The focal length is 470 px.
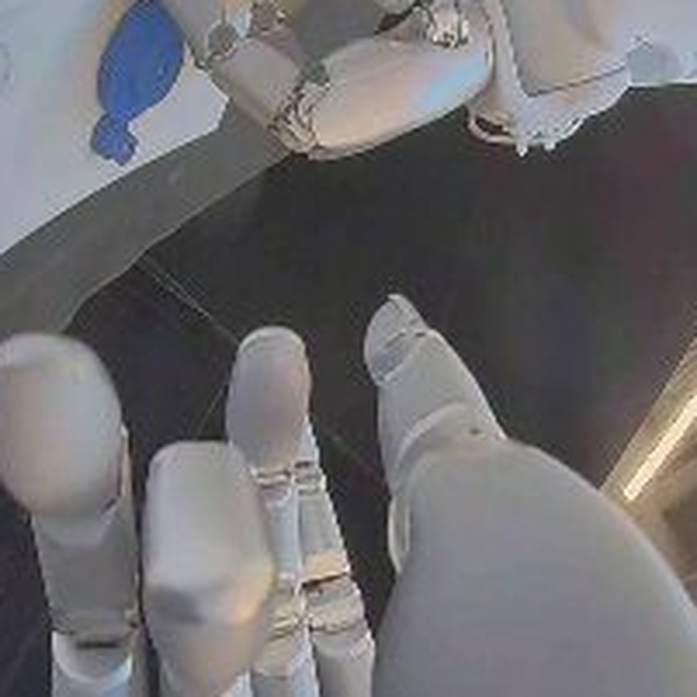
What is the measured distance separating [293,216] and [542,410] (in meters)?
0.67

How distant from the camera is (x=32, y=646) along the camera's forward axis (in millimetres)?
590

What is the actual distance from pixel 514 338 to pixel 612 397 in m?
0.30

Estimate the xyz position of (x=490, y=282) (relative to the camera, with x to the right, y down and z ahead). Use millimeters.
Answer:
(299, -120, 980)

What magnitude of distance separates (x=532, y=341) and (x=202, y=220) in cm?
73.6

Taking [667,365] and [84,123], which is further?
[667,365]

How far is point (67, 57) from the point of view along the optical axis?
0.20m

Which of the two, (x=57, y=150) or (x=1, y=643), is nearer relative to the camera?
(x=57, y=150)

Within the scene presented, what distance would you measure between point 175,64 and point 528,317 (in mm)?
893

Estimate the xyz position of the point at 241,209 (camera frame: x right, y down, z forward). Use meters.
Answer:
(-0.218, -0.229, 0.950)

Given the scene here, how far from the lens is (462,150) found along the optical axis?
0.91 metres

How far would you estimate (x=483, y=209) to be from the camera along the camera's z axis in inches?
37.12

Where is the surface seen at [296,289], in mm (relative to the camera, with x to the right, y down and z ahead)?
(-109, -100, 996)

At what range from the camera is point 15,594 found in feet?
1.98

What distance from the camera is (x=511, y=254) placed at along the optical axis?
0.96 m

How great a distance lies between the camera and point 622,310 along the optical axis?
3.237 ft

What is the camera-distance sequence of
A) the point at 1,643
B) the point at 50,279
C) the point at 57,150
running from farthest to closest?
the point at 1,643 > the point at 50,279 > the point at 57,150

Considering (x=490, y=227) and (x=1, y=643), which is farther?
(x=490, y=227)

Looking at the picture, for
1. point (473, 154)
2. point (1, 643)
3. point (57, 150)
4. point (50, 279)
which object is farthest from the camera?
point (473, 154)

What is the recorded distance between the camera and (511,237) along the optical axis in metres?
0.95

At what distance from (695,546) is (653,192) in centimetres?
213.6

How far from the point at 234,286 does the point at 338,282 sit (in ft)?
0.71

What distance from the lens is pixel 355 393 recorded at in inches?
40.97
